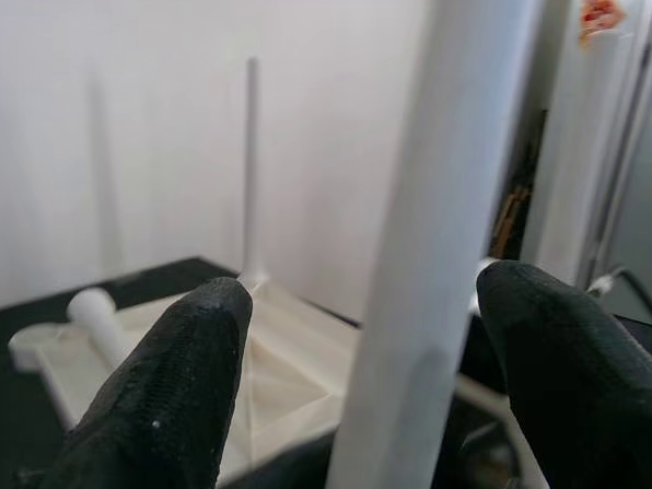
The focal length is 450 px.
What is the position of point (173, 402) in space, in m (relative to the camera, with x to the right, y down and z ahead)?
(-0.021, 0.022, 0.063)

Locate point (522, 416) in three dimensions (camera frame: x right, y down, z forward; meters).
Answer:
(0.035, 0.031, 0.079)

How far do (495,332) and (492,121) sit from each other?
0.142 ft

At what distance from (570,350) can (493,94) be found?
0.174 feet

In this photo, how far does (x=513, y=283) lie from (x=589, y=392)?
0.090ft

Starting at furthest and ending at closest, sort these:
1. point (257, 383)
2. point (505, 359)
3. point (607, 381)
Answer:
1. point (257, 383)
2. point (505, 359)
3. point (607, 381)

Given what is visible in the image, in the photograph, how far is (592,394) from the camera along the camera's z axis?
6.2 cm

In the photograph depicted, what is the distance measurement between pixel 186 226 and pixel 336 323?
37.1cm

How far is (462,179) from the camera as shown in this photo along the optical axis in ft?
0.306

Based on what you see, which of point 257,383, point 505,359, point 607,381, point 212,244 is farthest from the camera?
point 212,244

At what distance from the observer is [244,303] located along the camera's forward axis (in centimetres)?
9.8

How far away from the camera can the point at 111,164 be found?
0.677m

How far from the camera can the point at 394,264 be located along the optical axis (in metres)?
0.094

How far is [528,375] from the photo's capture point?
2.99 inches

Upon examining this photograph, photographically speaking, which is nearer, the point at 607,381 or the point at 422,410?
the point at 607,381

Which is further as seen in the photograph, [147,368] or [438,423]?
[438,423]

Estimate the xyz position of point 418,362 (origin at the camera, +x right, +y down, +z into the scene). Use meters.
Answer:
(0.018, 0.023, 0.086)

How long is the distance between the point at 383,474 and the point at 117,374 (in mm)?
65

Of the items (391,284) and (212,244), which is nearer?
(391,284)

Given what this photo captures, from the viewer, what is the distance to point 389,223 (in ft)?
0.306

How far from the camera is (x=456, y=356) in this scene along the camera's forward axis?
3.55 inches

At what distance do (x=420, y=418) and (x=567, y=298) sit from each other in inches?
1.65

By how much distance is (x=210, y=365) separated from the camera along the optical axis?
0.073 meters
